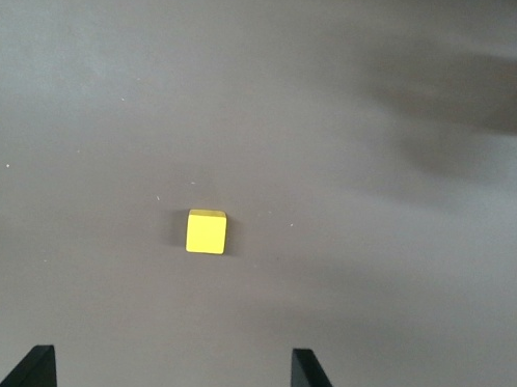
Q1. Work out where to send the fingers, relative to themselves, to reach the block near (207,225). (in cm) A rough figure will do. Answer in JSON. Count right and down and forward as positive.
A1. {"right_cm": 2, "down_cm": 0, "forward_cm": 36}

